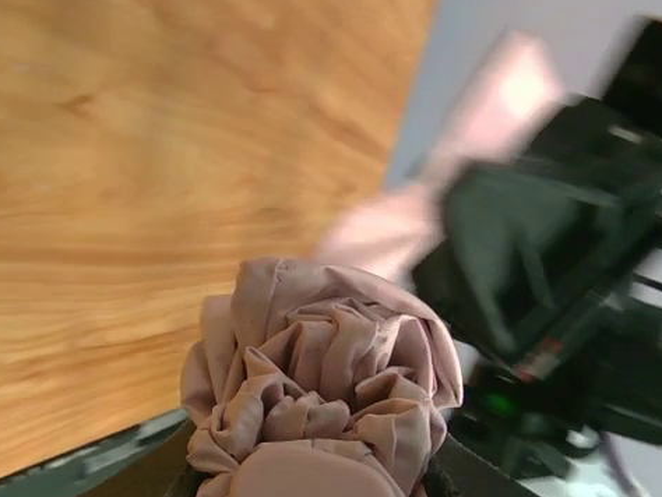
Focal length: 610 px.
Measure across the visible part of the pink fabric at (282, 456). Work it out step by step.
Actual size: about 3.8 cm
Opposite edges: (189, 455), (427, 460)
Size in the image = sqrt((427 - 189)^2 + (460 - 455)^2) = 238 px
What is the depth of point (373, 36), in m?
0.548
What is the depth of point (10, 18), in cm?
23.7
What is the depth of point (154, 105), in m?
0.327
